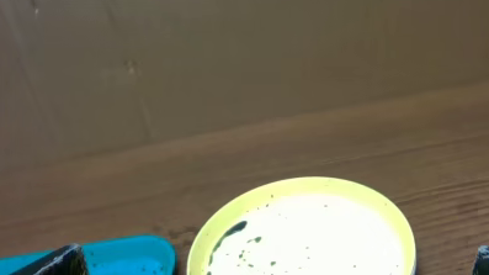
- distance from fingertips to the yellow-green plate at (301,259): 10.0 inches
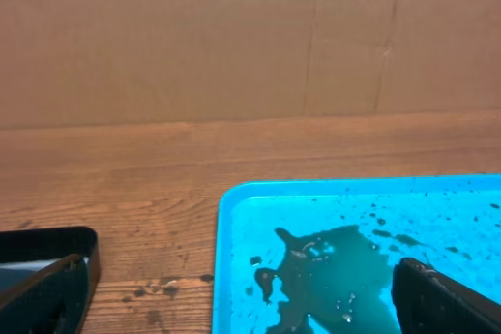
- distance from fingertips to the tray at (462,222): 14.0 inches
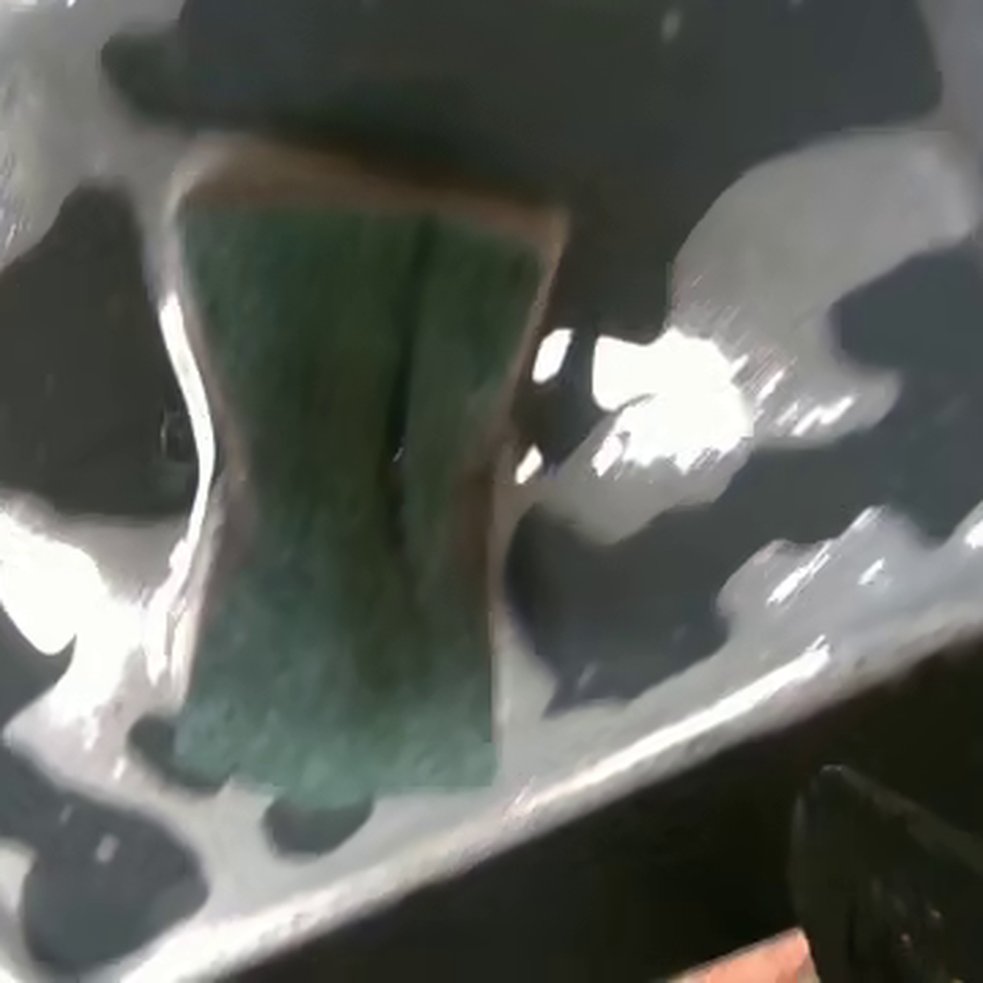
- distance from fingertips to the green sponge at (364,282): 2.5 inches
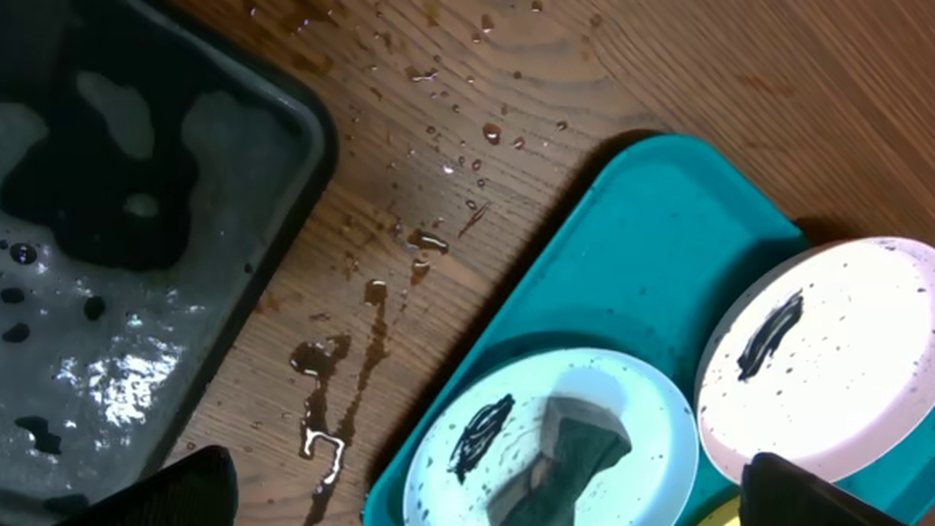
- distance from fingertips to the wet black tray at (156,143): 8.6 inches
